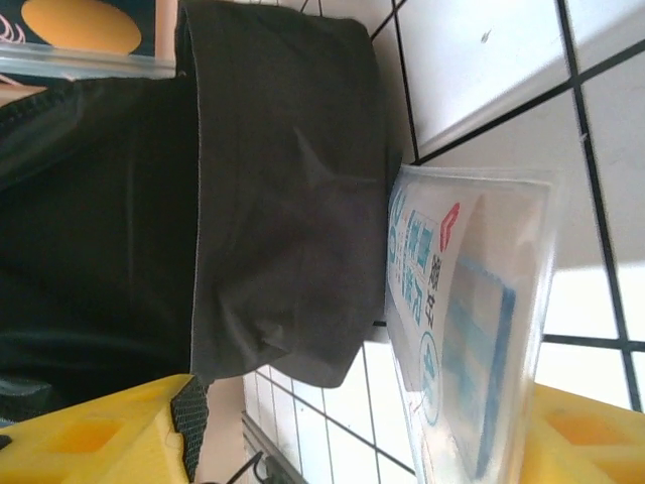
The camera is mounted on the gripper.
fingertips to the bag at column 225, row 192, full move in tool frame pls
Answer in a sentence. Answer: To bring the fingertips to the bag at column 225, row 192, the gripper must move 4.5 centimeters left, 1.5 centimeters up and 10.0 centimeters forward.
